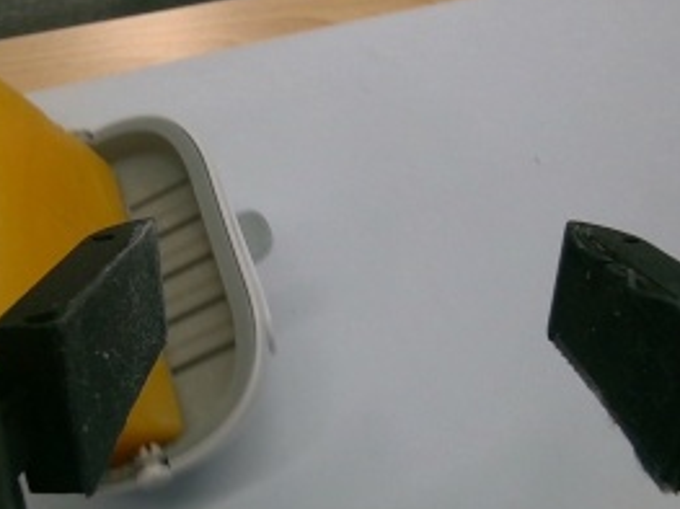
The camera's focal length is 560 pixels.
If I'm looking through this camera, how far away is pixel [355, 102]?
Somewhere near 31 cm.

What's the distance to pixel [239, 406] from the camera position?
Close to 17 cm.

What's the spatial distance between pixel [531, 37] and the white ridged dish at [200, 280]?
Close to 29 cm.

